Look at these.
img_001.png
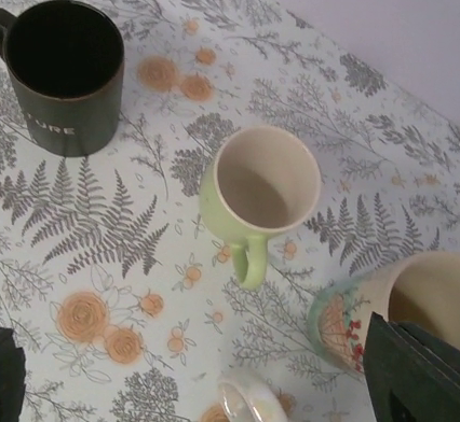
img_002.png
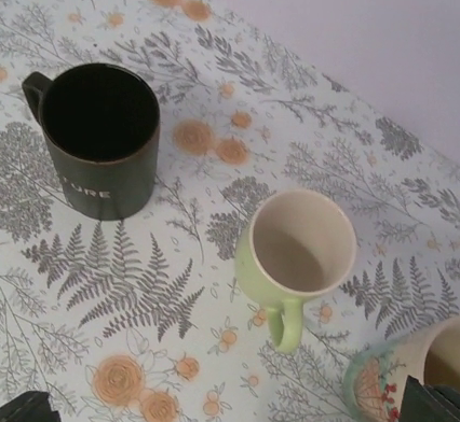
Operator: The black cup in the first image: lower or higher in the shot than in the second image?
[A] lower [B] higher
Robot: [B] higher
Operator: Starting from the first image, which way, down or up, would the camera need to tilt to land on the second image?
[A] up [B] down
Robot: [A] up
